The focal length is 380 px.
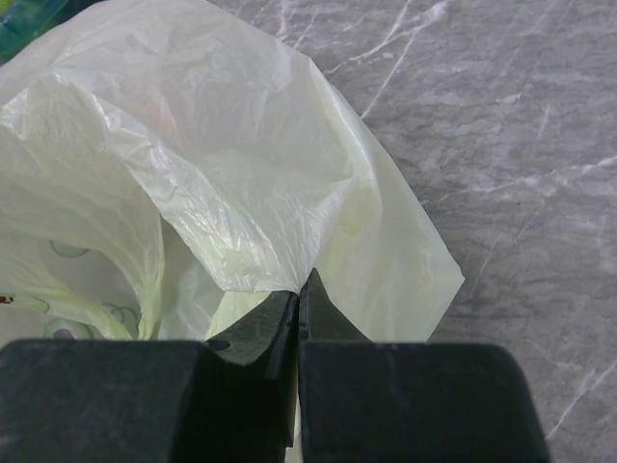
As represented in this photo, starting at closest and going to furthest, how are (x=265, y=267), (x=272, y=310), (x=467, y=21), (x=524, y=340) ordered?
(x=272, y=310)
(x=265, y=267)
(x=524, y=340)
(x=467, y=21)

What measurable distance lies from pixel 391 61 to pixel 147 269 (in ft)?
0.849

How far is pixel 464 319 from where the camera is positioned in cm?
25.7

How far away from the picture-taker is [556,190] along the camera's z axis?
25.9 cm

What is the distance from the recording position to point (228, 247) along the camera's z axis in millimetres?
141

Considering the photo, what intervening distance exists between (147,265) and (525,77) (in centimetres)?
31.7

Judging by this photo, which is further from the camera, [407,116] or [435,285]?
[407,116]

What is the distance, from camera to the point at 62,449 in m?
0.029

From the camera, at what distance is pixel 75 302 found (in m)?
0.288

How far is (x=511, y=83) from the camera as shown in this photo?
0.936ft

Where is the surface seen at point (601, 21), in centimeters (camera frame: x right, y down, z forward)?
(21.0, -15.3, 27.7)

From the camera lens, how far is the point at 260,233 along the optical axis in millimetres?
138

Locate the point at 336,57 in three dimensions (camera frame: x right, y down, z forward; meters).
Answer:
(0.018, -0.153, 0.335)

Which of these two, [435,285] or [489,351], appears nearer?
[489,351]

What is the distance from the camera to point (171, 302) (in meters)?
0.286

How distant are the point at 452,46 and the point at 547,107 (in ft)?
0.292

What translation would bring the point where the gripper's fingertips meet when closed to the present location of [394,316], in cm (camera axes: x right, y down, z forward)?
(5.0, 3.1, 6.6)

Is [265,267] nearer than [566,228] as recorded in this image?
Yes

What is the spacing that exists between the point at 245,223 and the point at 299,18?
0.969 ft

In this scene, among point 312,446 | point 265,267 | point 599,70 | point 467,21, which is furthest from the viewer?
point 467,21

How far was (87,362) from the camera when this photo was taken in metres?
0.033

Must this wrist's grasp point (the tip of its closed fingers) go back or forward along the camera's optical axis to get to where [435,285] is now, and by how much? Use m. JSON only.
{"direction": "forward", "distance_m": 0.066}

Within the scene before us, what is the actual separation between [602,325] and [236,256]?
0.764 ft

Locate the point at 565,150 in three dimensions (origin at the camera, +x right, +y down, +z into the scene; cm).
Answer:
(17.5, -5.5, 26.3)

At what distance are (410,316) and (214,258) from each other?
12.3 cm

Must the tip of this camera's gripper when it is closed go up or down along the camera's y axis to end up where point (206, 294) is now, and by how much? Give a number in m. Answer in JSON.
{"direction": "down", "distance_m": 0.029}

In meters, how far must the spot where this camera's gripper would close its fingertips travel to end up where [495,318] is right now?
0.166
